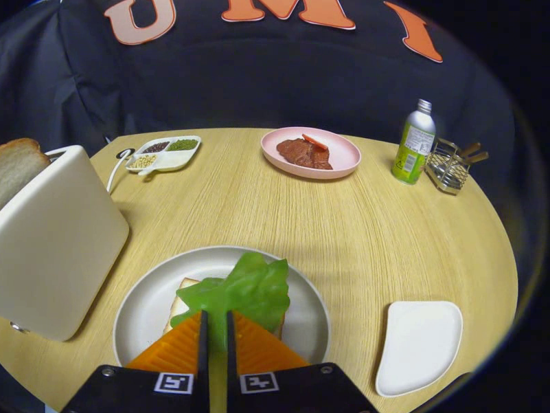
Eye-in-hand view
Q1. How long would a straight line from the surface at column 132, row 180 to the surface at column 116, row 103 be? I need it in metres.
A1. 0.628

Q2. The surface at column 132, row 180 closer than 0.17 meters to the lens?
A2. No.

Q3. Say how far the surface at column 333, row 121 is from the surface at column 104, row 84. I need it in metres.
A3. 0.862

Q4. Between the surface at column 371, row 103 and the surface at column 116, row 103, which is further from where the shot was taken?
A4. surface at column 116, row 103

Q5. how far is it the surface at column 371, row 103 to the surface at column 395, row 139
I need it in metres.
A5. 0.152

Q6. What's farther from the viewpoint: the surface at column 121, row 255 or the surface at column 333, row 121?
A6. surface at column 333, row 121

